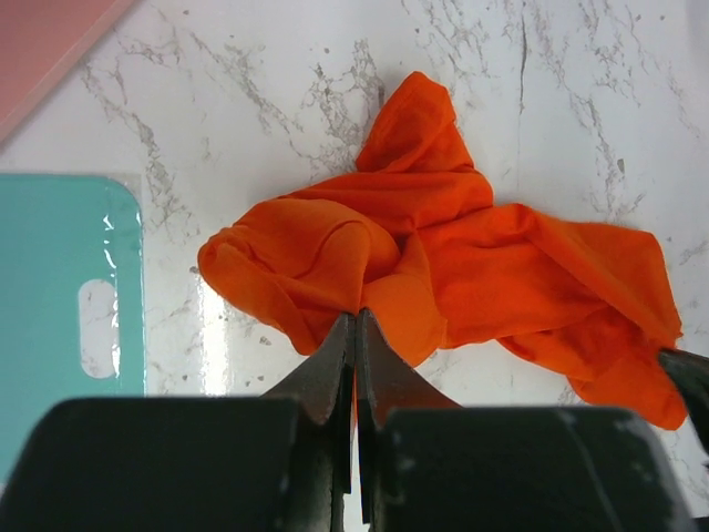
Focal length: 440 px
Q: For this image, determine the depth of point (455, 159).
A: 36.8 centimeters
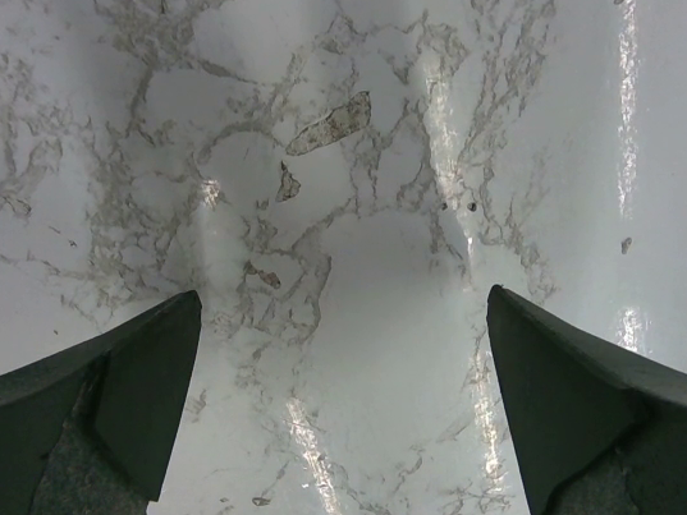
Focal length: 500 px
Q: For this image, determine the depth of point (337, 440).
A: 18.8 centimeters
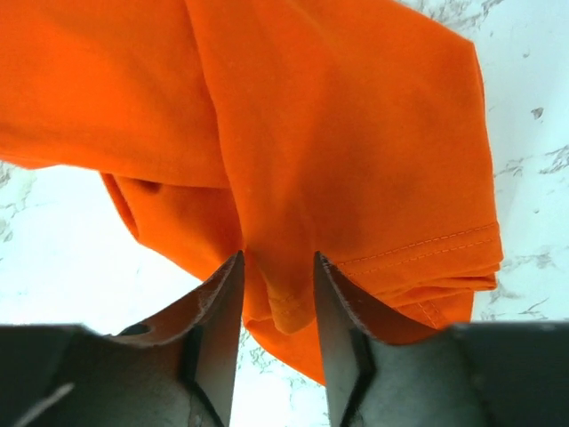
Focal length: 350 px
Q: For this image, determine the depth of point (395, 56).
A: 14.4 centimeters
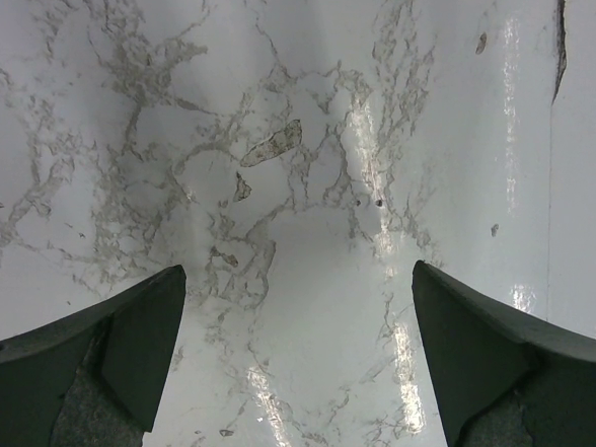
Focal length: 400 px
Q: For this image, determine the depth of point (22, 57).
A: 12.9 centimeters
